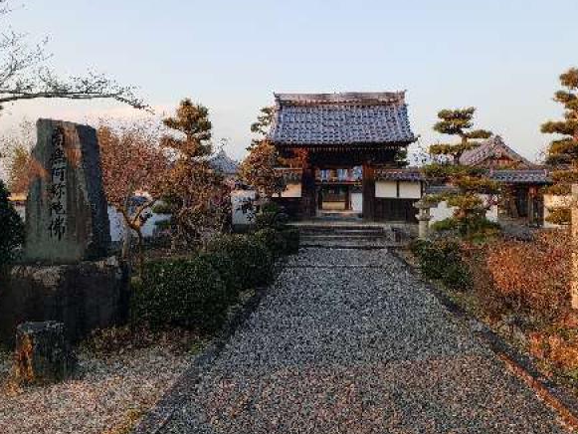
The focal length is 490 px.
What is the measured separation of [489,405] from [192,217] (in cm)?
1398

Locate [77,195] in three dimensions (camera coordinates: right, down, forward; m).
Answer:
(-2.88, -0.29, 6.70)

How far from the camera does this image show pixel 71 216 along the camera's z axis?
6.68m

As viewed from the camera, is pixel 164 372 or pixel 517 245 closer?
pixel 164 372

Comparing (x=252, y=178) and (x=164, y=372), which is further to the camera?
(x=252, y=178)

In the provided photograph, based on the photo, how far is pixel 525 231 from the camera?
21.1 meters

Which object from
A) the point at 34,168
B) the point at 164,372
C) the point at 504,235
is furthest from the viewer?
the point at 504,235

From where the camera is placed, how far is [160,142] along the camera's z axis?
74.4ft

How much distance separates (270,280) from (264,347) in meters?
4.65

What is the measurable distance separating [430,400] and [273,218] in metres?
11.4

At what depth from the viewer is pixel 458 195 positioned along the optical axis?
17416mm

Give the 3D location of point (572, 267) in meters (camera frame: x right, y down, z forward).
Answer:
(4.33, 0.77, 7.36)

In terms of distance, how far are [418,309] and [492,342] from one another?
2317 mm

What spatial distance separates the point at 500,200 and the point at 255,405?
72.3ft

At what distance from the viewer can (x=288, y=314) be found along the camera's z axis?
28.0 feet

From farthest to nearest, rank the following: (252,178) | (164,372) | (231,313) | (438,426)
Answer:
(252,178) → (231,313) → (164,372) → (438,426)

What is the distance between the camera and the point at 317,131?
22.5m

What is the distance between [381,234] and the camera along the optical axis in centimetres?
1965

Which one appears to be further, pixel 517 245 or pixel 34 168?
pixel 517 245

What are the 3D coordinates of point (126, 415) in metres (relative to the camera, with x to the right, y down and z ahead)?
(-1.49, 1.83, 4.52)

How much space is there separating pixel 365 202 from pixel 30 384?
707 inches

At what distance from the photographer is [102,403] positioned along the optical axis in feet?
15.8

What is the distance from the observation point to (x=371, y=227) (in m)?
20.0
